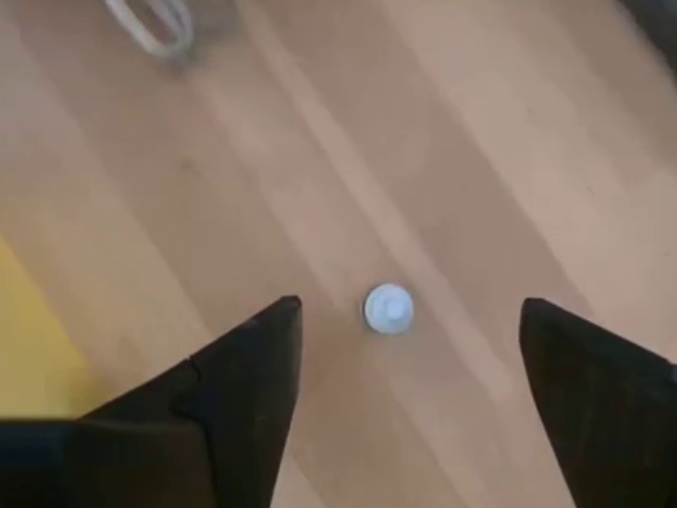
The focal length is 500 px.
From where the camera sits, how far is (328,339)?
0.684 feet

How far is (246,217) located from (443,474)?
0.443 ft

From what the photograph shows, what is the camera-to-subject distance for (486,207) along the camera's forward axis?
0.711 ft

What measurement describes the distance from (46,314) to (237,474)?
169mm

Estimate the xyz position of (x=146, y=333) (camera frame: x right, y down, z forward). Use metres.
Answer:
(-0.078, 0.032, 0.207)

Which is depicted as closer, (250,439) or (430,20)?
(250,439)

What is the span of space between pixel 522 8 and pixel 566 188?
0.291ft

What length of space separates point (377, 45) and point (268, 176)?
0.258 feet

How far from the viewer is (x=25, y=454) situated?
0.124 ft

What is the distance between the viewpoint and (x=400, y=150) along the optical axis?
0.219 metres

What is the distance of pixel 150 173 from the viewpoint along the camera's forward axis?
0.707 feet

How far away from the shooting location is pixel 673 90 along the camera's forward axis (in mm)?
224

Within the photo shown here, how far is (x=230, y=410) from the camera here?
0.226ft

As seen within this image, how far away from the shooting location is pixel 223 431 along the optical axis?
0.067m

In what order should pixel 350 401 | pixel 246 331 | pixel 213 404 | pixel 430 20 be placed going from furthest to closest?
1. pixel 430 20
2. pixel 350 401
3. pixel 246 331
4. pixel 213 404

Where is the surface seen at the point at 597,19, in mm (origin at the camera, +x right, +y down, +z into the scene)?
(124, -112, 228)

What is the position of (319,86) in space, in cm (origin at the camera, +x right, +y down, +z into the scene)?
(-0.8, -7.5, 22.2)

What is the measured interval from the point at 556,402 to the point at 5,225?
0.219 meters

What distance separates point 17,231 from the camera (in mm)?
211

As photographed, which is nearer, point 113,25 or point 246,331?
point 246,331

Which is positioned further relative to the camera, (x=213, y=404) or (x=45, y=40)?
(x=45, y=40)

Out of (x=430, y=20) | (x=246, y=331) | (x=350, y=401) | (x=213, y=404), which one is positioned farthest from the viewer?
(x=430, y=20)
